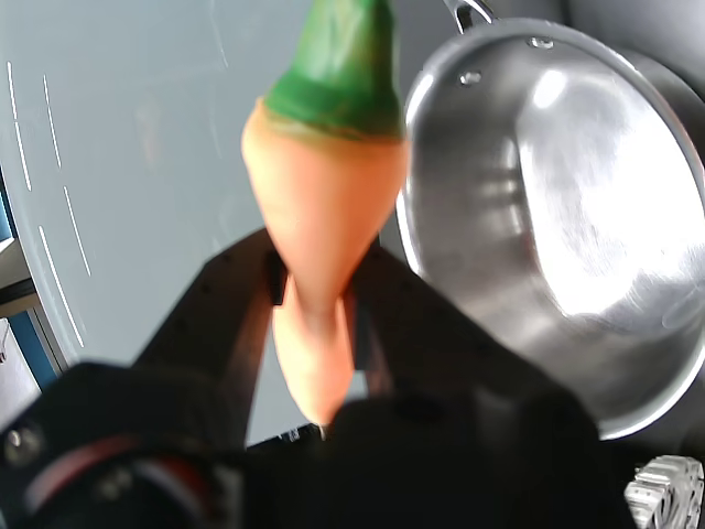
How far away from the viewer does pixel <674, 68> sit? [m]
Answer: 0.177 metres
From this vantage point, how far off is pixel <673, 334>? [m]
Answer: 0.226 metres
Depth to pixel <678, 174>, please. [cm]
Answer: 21.0 centimetres
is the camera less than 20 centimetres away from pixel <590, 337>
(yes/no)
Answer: No
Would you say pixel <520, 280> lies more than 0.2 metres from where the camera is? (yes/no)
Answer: Yes
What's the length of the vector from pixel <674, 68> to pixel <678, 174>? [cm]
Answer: 6.4 centimetres
